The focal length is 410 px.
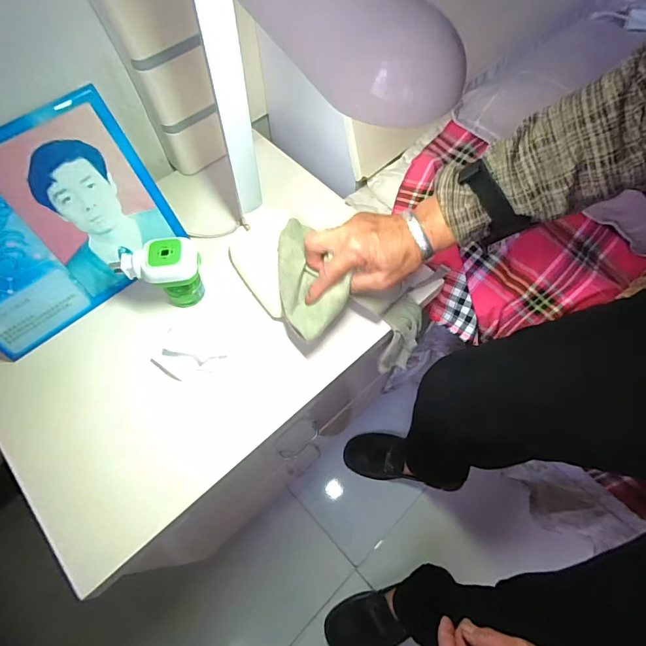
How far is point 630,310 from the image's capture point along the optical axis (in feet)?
1.490

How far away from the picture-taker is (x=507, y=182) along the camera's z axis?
0.349 meters

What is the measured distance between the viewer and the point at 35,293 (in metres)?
0.457

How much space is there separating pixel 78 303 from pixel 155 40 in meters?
0.307

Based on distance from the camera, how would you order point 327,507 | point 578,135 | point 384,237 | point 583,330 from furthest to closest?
point 327,507
point 583,330
point 384,237
point 578,135

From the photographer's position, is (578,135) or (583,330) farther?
(583,330)

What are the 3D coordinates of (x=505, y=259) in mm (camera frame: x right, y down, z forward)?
(226, -78, 506)

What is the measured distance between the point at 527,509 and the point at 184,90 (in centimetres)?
87.7

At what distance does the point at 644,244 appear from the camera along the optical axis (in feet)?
1.759

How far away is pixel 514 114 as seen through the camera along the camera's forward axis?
1.866 ft

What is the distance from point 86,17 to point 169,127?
129 millimetres

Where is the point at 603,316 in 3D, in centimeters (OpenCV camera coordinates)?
(31.8, -0.7, 46.4)

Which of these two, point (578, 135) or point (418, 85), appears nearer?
point (418, 85)

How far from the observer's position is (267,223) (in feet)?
1.683

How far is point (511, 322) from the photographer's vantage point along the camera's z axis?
51.6 centimetres

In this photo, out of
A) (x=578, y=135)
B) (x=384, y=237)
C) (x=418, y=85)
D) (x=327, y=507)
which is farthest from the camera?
(x=327, y=507)

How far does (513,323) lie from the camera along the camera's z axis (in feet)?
1.692

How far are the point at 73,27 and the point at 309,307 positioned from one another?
15.35 inches

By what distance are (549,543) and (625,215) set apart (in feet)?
1.836

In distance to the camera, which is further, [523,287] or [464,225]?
[523,287]

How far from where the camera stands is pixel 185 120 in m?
0.534

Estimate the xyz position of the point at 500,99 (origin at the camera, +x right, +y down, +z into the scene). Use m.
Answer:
(0.245, -0.308, 0.565)

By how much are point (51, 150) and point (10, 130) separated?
0.036 m
